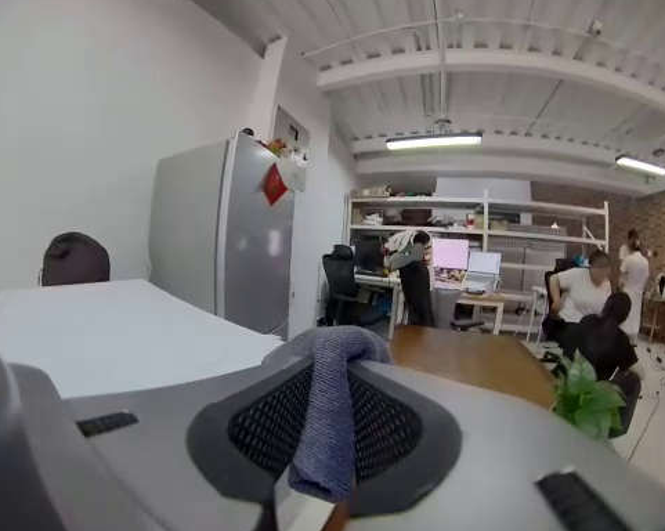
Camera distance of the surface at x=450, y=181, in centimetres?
approx. 338.0 centimetres
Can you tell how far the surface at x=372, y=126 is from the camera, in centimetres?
approx. 268.5 centimetres
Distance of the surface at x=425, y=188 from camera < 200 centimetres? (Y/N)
N
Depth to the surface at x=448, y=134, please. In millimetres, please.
approx. 1985 millimetres
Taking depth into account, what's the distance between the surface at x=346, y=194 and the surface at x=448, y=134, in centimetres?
approx. 170.1 centimetres
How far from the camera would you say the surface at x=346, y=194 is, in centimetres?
approx. 318.1 centimetres
